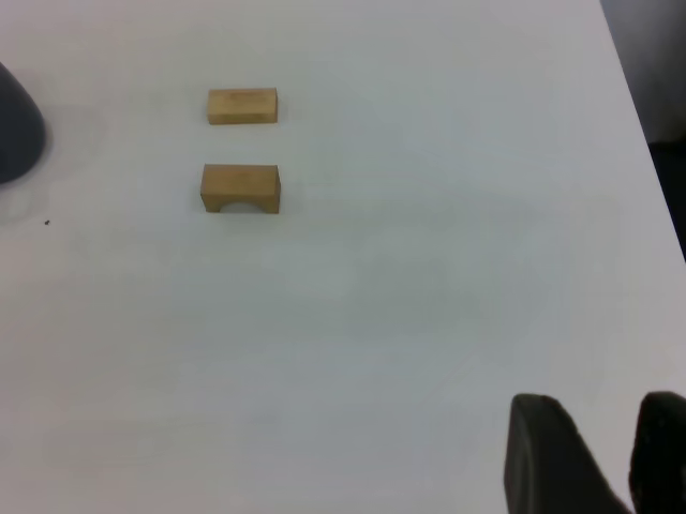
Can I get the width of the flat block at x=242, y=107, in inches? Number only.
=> 1.3
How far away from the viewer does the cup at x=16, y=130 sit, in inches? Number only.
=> 21.3
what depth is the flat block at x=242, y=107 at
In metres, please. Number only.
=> 0.589
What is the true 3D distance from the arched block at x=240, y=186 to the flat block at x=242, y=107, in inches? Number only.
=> 3.9
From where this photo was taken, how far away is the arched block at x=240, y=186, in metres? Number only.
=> 0.529
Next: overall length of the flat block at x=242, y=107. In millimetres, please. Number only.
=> 63
